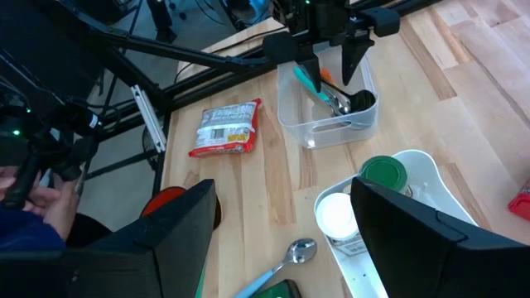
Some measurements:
If the robot shifts sideways to the camera's right, does it go away from or toward the green-lidded jar near <383, 175>? -> toward
Compared with panning right, does panning the camera left carry less or more chance of the green-lidded jar near <383, 175> blocking the middle of the view? -> less
